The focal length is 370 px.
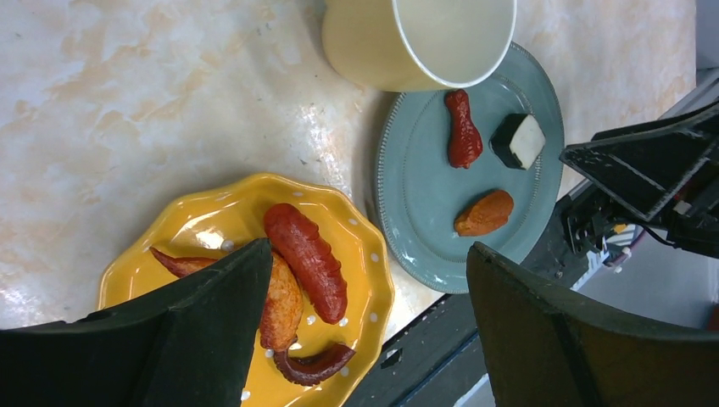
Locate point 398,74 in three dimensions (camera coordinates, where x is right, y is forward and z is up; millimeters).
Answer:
(17, 188, 67)

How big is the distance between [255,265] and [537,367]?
9.3 cm

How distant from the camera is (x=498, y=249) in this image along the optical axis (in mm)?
356

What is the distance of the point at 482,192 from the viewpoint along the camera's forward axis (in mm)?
341

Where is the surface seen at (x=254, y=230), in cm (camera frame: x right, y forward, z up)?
(-7.2, 23.7, -1.7)

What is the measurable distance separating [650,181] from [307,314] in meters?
0.27

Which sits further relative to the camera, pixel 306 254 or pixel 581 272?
pixel 581 272

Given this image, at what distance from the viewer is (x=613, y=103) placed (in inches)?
17.11

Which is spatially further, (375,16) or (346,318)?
(346,318)

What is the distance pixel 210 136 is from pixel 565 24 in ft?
1.18

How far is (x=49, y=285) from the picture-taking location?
7.79 inches

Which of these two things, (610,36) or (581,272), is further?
(581,272)

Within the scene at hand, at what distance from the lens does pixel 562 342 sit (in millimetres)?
75

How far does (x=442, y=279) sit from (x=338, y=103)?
0.562 ft

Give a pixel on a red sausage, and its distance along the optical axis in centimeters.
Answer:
(307, 259), 23.2 centimeters

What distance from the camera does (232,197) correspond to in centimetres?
22.1

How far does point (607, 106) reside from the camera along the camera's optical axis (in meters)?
0.43

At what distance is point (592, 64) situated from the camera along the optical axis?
40.0cm
